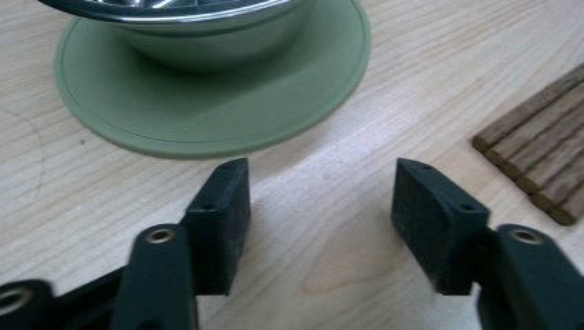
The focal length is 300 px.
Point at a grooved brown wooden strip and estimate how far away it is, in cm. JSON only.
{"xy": [514, 120], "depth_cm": 12.6}
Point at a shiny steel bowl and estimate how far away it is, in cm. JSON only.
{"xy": [201, 36], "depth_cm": 10.5}
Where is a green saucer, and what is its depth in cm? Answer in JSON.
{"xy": [168, 113], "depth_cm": 12.9}
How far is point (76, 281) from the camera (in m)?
0.097
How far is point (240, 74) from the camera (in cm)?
13.8
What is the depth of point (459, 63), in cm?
14.9
